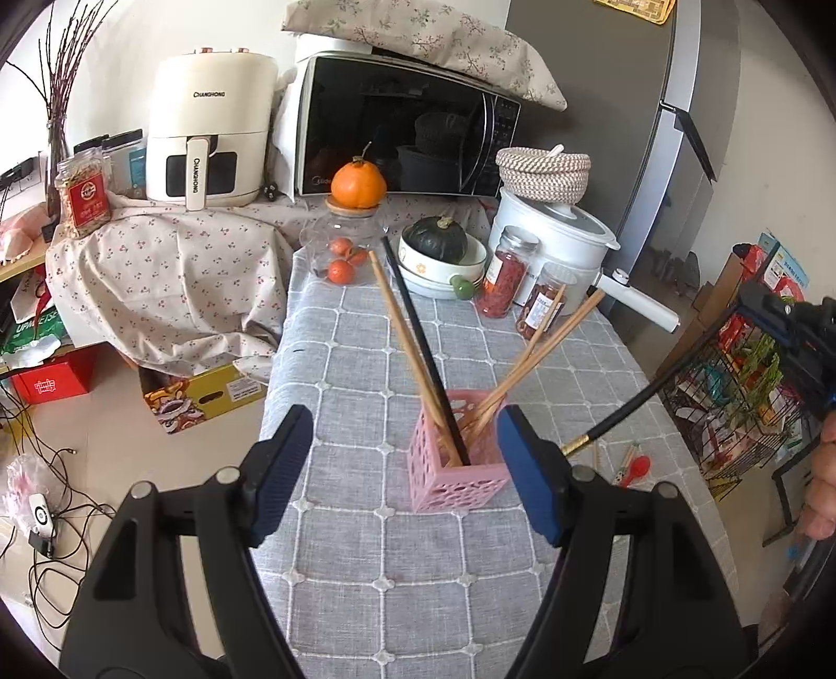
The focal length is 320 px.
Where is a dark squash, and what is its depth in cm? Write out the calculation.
Position in the image: (439, 239)
Opposite edges: (411, 225), (466, 248)
Span in the image = √((466 - 411)² + (248 - 225)²) = 60 px
Actual span ≈ 9.8 cm
Distance = focal length × actual span / span in the image = 320 × 9.8 / 60 = 52.3 cm
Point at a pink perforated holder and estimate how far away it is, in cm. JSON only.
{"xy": [437, 487], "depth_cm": 21.8}
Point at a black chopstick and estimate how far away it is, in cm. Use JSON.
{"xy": [454, 434], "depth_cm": 23.3}
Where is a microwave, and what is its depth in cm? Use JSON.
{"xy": [433, 128], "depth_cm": 51.2}
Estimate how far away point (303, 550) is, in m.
0.210
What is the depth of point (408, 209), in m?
0.635
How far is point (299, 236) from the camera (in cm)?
54.2
